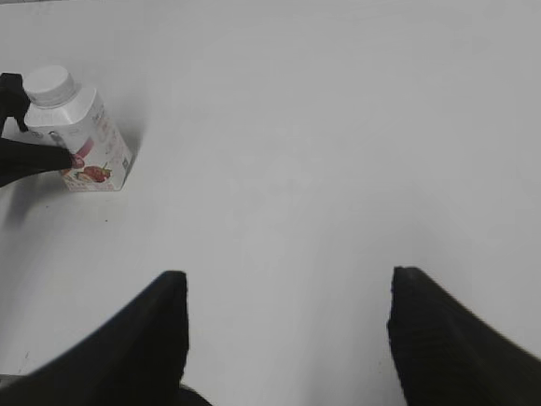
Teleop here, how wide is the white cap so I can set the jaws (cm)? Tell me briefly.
Roughly 3.7 centimetres.
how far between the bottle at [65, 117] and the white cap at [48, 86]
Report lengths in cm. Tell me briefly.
About 2.7 centimetres.
